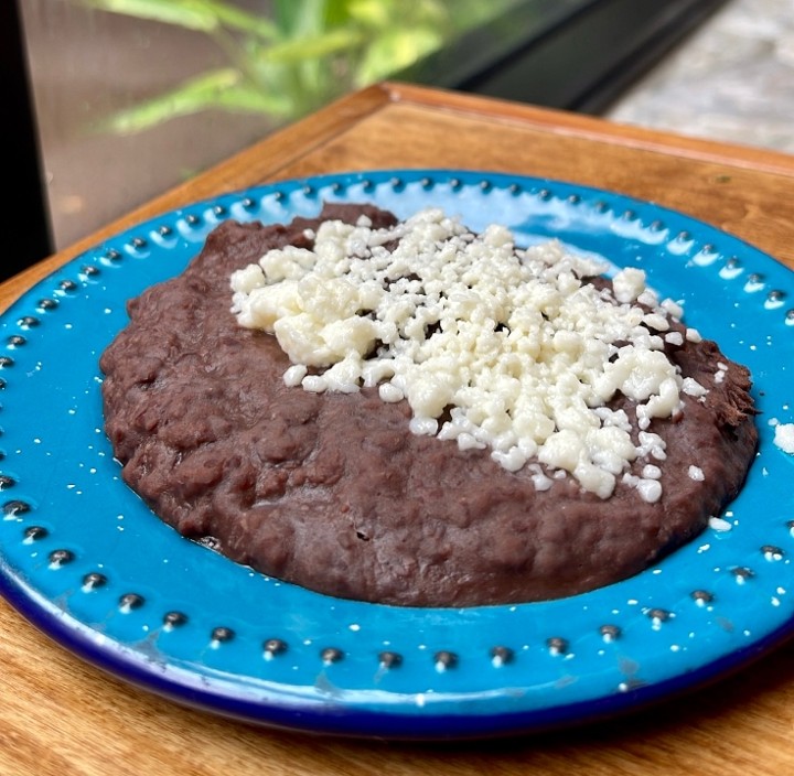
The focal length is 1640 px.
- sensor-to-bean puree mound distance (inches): 13
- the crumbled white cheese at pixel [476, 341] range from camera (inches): 14
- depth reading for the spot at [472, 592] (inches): 13
